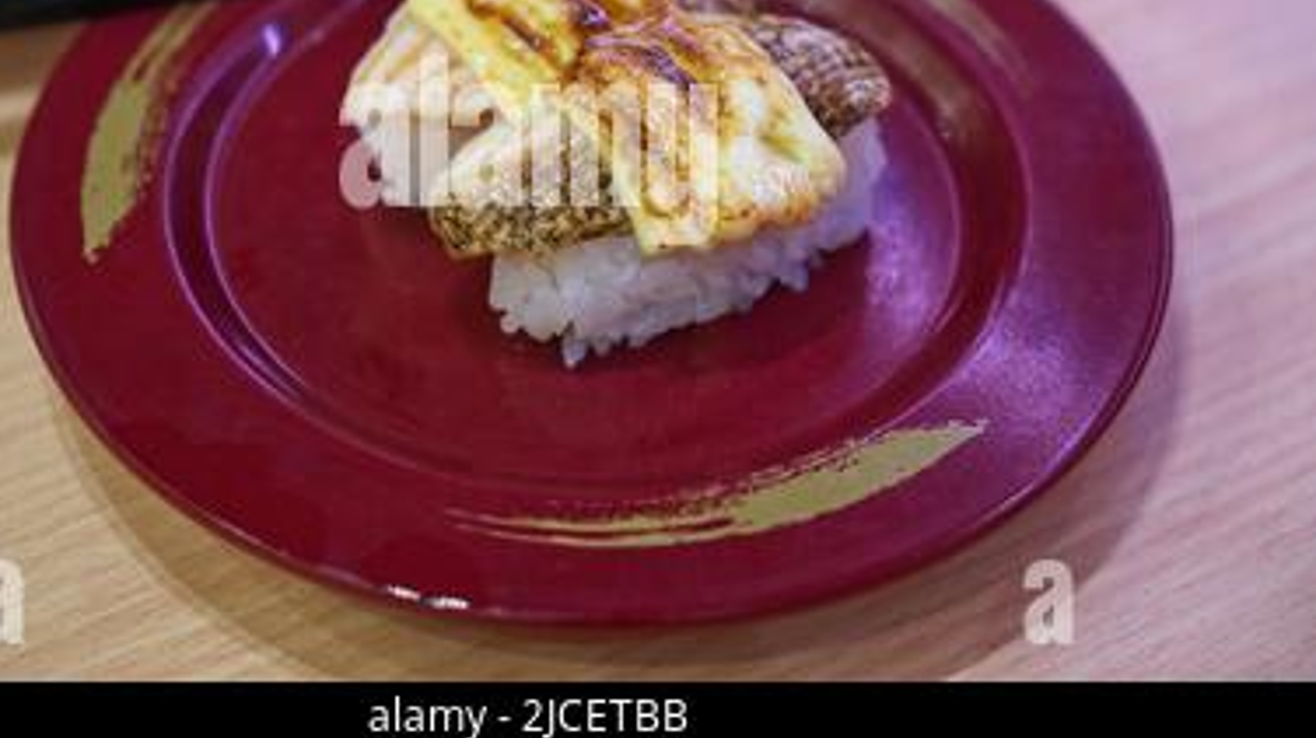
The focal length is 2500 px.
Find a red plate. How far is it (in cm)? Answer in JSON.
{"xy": [610, 449], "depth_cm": 32.7}
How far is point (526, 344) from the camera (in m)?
0.340
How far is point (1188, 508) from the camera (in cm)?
33.7
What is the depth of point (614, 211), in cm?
32.9
